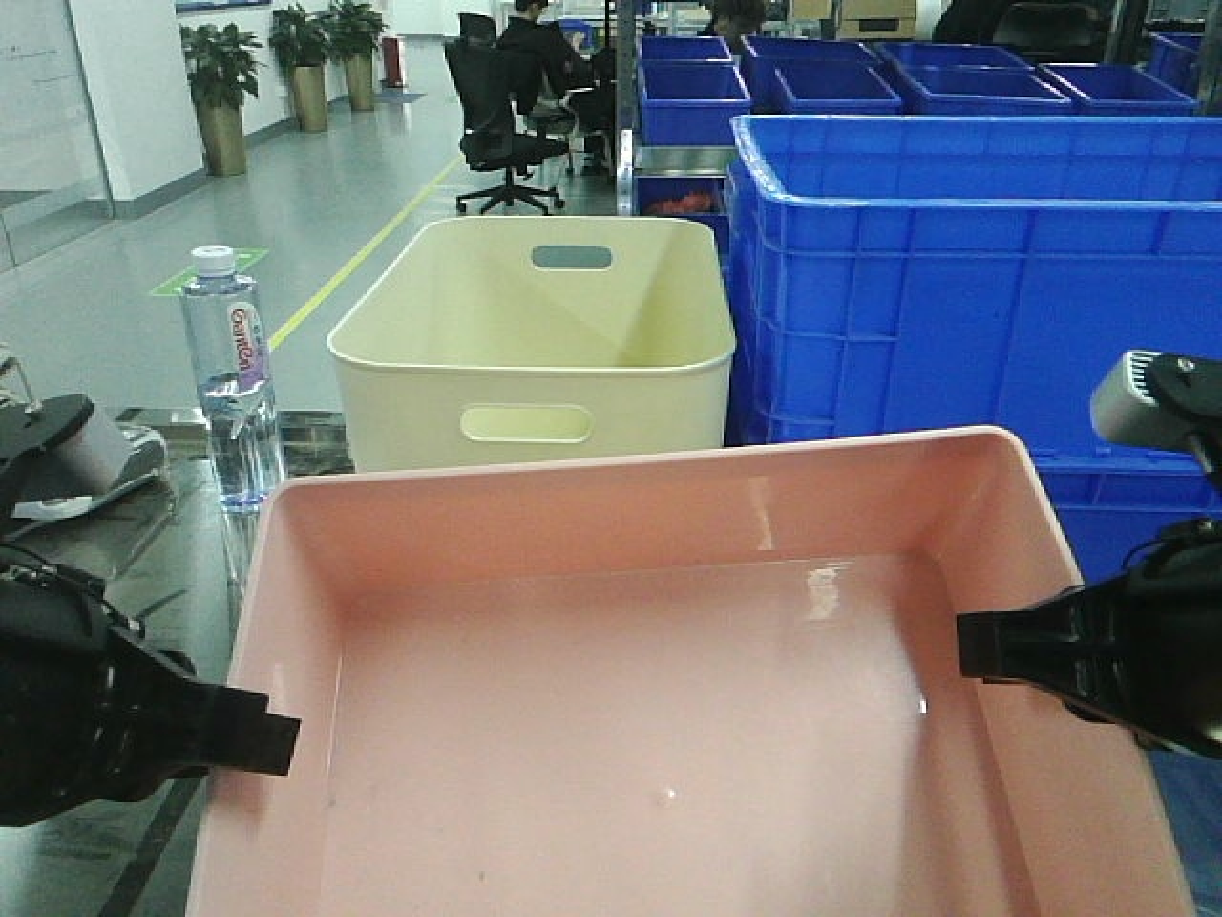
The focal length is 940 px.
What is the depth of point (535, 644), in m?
0.460
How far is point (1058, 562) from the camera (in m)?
0.371
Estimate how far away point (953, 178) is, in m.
0.802
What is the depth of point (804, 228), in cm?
52.5
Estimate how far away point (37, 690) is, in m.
0.261
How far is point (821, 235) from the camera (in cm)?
52.5
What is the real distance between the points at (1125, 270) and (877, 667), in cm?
27.2
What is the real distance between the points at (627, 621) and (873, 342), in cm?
22.4
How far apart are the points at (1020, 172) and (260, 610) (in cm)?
70.9
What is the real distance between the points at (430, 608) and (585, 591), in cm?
7.8
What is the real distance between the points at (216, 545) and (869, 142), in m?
0.652
